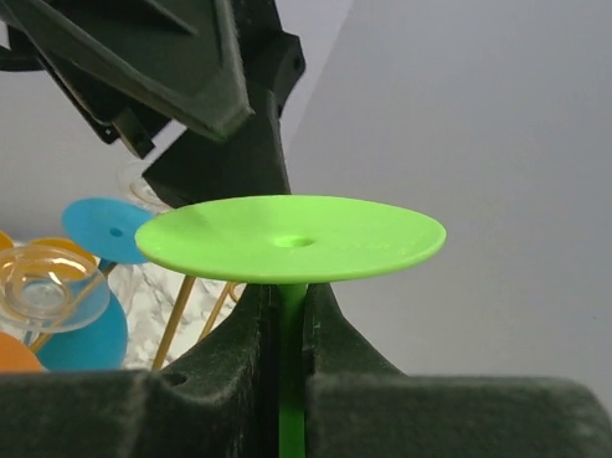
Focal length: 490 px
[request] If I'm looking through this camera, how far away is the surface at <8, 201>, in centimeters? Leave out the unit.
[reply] 76.3
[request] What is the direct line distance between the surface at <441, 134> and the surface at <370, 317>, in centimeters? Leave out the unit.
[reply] 27.3
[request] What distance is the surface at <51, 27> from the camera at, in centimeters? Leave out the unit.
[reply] 13.1
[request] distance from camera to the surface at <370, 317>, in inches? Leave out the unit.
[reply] 27.6
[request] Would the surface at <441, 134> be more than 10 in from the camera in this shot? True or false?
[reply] true
